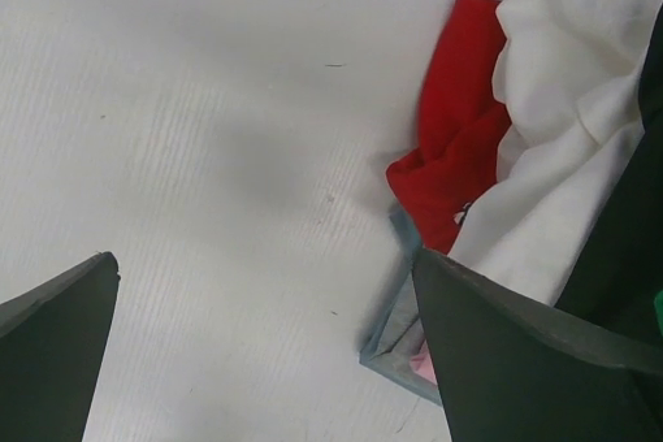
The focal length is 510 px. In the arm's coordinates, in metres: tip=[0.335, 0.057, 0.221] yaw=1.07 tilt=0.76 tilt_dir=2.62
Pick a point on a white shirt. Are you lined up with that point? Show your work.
White shirt: pixel (560, 81)
Where the gripper would land, going straight down: (260, 194)
Offset right in the picture ≈ 0.153 m
Offset up in the picture ≈ 0.067 m
Picture right, in the arm's axes = (cos(yaw), sin(yaw)) = (cos(1.07), sin(1.07)) = (0.480, 0.877)
Picture up, in the arm's axes = (-sin(yaw), cos(yaw)) = (-0.877, 0.480)
Move = offset right × picture right + offset up × picture up = 0.153 × (0.480, 0.877) + 0.067 × (-0.877, 0.480) = (0.015, 0.166) m
Target = tip + move = (0.335, 0.057) + (0.015, 0.166) = (0.350, 0.223) m
Length of the move = √(0.015² + 0.166²) = 0.167 m
Lined up (within 0.02 m)? 0.167 ≥ 0.02, so no
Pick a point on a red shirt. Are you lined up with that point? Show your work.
Red shirt: pixel (455, 133)
Where the gripper would land, going straight down: (260, 194)
Offset right in the picture ≈ 0.126 m
Offset up in the picture ≈ 0.042 m
Picture right, in the arm's axes = (cos(yaw), sin(yaw)) = (cos(1.07), sin(1.07)) = (0.480, 0.877)
Picture up, in the arm's axes = (-sin(yaw), cos(yaw)) = (-0.877, 0.480)
Move = offset right × picture right + offset up × picture up = 0.126 × (0.480, 0.877) + 0.042 × (-0.877, 0.480) = (0.024, 0.131) m
Target = tip + move = (0.335, 0.057) + (0.024, 0.131) = (0.359, 0.188) m
Length of the move = √(0.024² + 0.131²) = 0.133 m
Lined up (within 0.02 m)? 0.133 ≥ 0.02, so no
